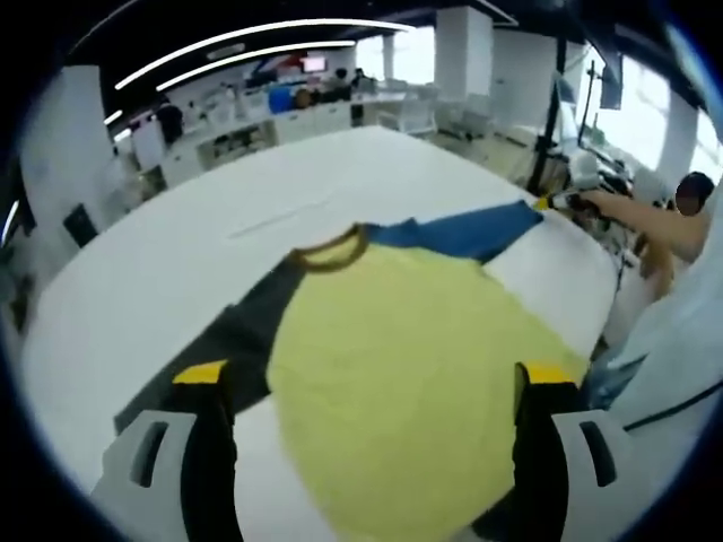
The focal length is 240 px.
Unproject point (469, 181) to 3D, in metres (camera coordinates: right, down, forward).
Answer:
(0.264, -0.225, 0.601)

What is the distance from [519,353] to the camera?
0.249 m

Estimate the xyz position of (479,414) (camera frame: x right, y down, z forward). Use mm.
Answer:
(114, 165, 202)

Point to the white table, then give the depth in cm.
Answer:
(170,259), 39.5 cm

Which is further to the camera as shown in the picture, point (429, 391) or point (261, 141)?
point (261, 141)

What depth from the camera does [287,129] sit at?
1.917m

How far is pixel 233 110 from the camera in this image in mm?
1584

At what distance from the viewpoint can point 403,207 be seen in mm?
496

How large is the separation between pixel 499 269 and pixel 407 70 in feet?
22.515

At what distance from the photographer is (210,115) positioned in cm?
146.7

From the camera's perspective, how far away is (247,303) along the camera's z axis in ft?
1.027

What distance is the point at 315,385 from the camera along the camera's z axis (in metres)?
0.234

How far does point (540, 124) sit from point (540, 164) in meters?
4.017

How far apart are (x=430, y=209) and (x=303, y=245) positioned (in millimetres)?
270

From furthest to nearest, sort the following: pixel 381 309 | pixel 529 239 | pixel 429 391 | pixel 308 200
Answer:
pixel 308 200, pixel 529 239, pixel 381 309, pixel 429 391

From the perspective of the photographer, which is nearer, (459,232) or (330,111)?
(459,232)

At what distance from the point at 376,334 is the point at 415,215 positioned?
10.88 inches

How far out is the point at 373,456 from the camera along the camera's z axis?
178mm

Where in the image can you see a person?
(678, 225)
